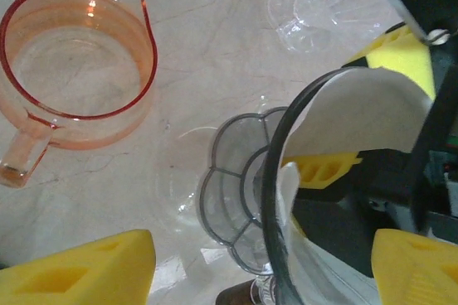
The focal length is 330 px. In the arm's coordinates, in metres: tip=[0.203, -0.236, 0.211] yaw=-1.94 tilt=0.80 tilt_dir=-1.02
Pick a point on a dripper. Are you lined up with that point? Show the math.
Dripper: at (228, 173)
Going straight down, the gripper lands at: (131, 201)
Offset right in the image ≈ 0.028 m
Offset up in the image ≈ 0.020 m
Image right, in the arm's axes = (cos(yaw), sin(yaw)) = (cos(-1.94), sin(-1.94)) = (-0.361, -0.933)
Image up, in the arm's axes = (-sin(yaw), cos(yaw)) = (0.933, -0.361)
Move = offset right * image right + offset up * image up = 0.028 * (-0.361, -0.933) + 0.020 * (0.933, -0.361) = (0.009, -0.033) m
Goal = tip + move = (0.203, -0.236) + (0.009, -0.033) = (0.212, -0.269) m
Length of the move = sqrt(0.009^2 + (-0.033)^2) = 0.034 m
Lined up (within 0.02 m)? 0.034 >= 0.02, so no
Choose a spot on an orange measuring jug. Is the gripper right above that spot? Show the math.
Orange measuring jug: at (79, 65)
Going straight down, the gripper lands at: (131, 201)
Offset right in the image ≈ -0.044 m
Offset up in the image ≈ 0.103 m
Image right, in the arm's axes = (cos(yaw), sin(yaw)) = (cos(-1.94), sin(-1.94)) = (-0.361, -0.933)
Image up, in the arm's axes = (-sin(yaw), cos(yaw)) = (0.933, -0.361)
Move = offset right * image right + offset up * image up = -0.044 * (-0.361, -0.933) + 0.103 * (0.933, -0.361) = (0.112, 0.004) m
Goal = tip + move = (0.203, -0.236) + (0.112, 0.004) = (0.315, -0.232) m
Length of the move = sqrt(0.112^2 + 0.004^2) = 0.112 m
Lined up (within 0.02 m)? 0.112 >= 0.02, so no
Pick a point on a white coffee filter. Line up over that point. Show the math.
White coffee filter: at (377, 114)
Going straight down, the gripper lands at: (131, 201)
Offset right in the image ≈ 0.069 m
Offset up in the image ≈ 0.046 m
Image right, in the arm's axes = (cos(yaw), sin(yaw)) = (cos(-1.94), sin(-1.94)) = (-0.361, -0.933)
Image up, in the arm's axes = (-sin(yaw), cos(yaw)) = (0.933, -0.361)
Move = offset right * image right + offset up * image up = 0.069 * (-0.361, -0.933) + 0.046 * (0.933, -0.361) = (0.018, -0.081) m
Goal = tip + move = (0.203, -0.236) + (0.018, -0.081) = (0.221, -0.317) m
Length of the move = sqrt(0.018^2 + (-0.081)^2) = 0.083 m
Already lined up (within 0.02 m)? 0.083 >= 0.02, so no
